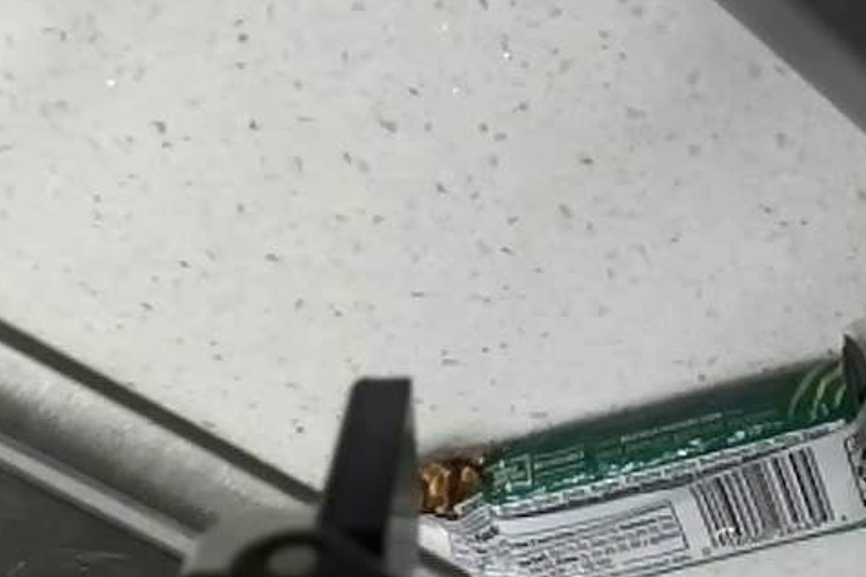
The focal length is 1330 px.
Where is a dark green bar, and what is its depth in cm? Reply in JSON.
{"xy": [675, 479], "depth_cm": 32.9}
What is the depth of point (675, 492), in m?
0.332
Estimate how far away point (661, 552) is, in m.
0.343
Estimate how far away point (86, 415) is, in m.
0.353
